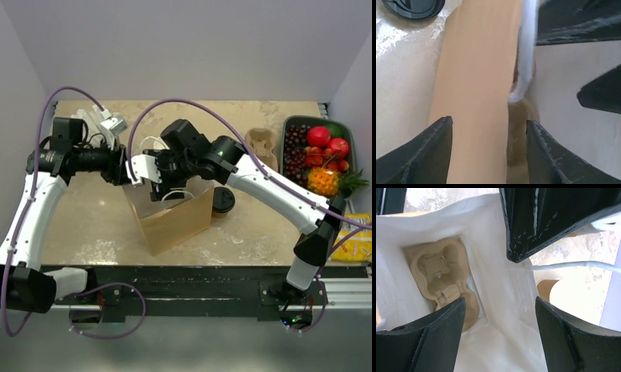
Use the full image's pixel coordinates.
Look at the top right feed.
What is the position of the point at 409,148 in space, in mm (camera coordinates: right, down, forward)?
(-31, 20, 102)

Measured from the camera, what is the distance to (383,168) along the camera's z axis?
0.085 m

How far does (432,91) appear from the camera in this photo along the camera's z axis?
396 millimetres

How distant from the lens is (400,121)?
37.4cm

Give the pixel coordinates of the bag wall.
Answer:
[478, 91]

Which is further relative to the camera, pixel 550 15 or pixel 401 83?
pixel 401 83

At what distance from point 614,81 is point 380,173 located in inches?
5.61

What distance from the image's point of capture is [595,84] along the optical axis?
0.184 m

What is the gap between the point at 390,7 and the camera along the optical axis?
1.203ft

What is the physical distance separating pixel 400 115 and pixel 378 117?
0.090ft

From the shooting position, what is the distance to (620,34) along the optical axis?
0.362 ft

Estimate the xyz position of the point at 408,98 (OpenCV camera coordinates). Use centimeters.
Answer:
(-11.9, 0.8, 38.0)

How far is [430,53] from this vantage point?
399 mm

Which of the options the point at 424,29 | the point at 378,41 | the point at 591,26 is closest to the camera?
the point at 591,26

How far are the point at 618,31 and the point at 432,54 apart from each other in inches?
12.74

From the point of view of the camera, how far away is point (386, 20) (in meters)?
0.376

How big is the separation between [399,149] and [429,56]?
31.0 centimetres
